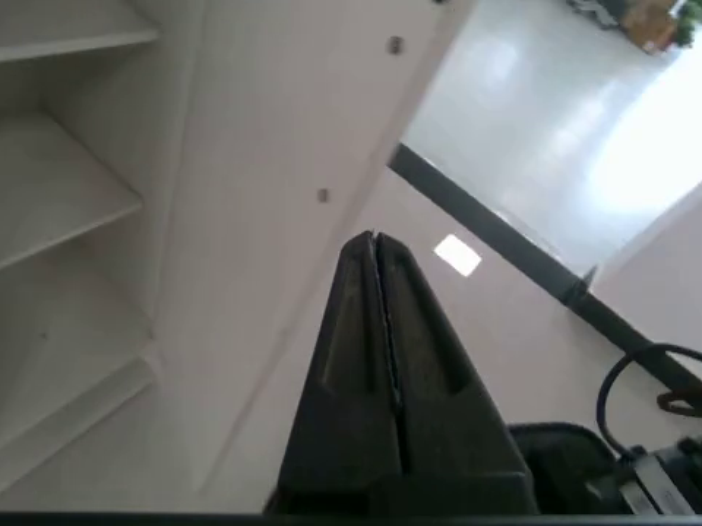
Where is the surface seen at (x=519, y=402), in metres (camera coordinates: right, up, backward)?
(0.419, -0.348, -1.202)

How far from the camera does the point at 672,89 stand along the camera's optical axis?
135.45 inches

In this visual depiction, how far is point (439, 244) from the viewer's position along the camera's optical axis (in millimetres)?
1534

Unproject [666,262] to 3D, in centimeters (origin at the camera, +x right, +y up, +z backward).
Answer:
(77.7, 0.1, -120.2)

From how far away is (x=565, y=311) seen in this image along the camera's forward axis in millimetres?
1498

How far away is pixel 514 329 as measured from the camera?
1.367 metres

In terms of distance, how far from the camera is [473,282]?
143.2 centimetres

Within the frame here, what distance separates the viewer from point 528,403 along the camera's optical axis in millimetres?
1208

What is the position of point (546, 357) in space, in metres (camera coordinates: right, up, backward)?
(0.536, -0.261, -1.335)

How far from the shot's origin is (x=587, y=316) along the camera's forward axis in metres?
1.414

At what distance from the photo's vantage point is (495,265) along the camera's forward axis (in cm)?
152.4

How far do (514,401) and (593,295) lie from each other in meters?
0.400

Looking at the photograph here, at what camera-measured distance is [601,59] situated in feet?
10.904
